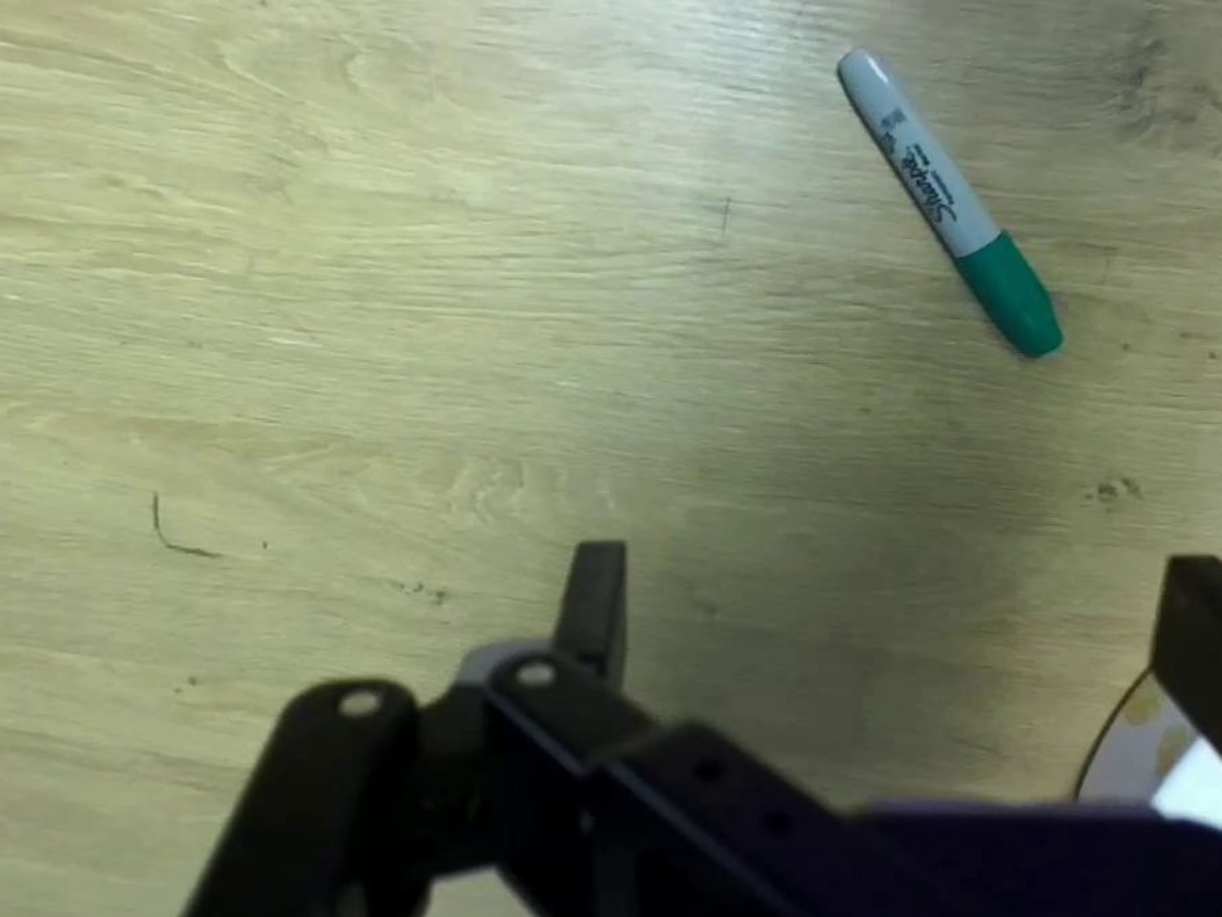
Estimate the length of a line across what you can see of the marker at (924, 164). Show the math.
Real size ≈ 13.8 cm
Endpoints: (850, 53), (1049, 351)
Apparent size = sqrt((1049 - 850)^2 + (351 - 53)^2) = 358 px
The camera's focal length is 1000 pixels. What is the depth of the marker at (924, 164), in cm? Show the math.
Distance = focal length * real size / apparent size = 1000 * 13.8 / 358 = 38.5 cm
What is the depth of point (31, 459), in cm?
44.3
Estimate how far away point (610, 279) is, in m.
0.40
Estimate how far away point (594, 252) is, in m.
0.40
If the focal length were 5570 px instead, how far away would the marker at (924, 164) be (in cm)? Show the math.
Distance = focal length * real size / apparent size = 5570 * 13.8 / 358 = 214.7 cm
